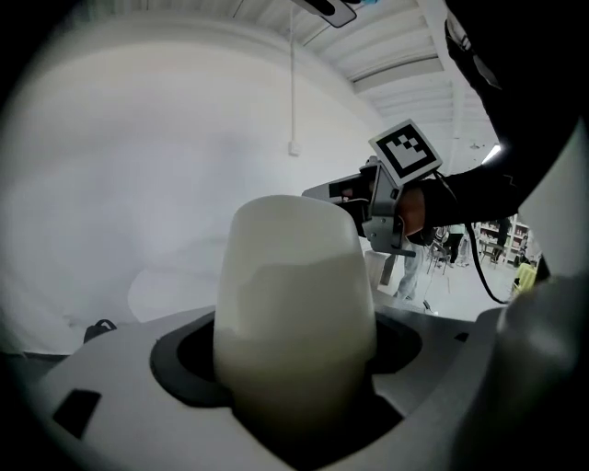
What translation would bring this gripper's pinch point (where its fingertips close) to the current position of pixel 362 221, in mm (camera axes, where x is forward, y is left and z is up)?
(89, -99, 75)

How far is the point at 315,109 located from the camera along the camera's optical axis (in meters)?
0.90

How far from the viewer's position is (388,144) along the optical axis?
123 millimetres

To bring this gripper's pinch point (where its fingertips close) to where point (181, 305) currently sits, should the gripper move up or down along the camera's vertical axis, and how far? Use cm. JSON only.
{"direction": "down", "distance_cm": 35.9}

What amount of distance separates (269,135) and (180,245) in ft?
2.68

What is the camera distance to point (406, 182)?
0.12m

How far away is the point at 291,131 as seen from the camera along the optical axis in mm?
835

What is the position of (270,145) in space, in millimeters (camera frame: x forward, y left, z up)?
(777, 139, 562)

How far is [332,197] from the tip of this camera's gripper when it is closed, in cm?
14.4

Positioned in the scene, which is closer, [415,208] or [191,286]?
[415,208]

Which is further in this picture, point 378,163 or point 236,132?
point 236,132

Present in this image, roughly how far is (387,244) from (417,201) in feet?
0.23

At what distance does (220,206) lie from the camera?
69.2 cm

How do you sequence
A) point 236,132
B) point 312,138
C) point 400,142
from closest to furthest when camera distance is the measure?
point 400,142 → point 236,132 → point 312,138

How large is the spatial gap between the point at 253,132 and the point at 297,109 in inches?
17.37

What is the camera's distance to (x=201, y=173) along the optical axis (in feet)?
1.95

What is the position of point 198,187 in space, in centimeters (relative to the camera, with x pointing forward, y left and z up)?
(60.2, 47.3, 24.3)

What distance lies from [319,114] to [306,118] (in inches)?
7.31

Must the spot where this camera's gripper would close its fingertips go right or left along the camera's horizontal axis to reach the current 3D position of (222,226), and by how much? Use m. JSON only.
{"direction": "left", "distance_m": 0.395}

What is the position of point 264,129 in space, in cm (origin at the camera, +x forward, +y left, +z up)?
(72.7, 17.0, 65.5)

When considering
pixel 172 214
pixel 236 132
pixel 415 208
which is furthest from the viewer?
pixel 236 132

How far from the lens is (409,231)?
0.16m

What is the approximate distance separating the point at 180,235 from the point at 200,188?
0.26m

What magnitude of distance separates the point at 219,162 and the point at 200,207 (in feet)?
0.85

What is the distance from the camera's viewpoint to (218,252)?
2.374ft

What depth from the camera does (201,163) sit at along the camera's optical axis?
0.58 m
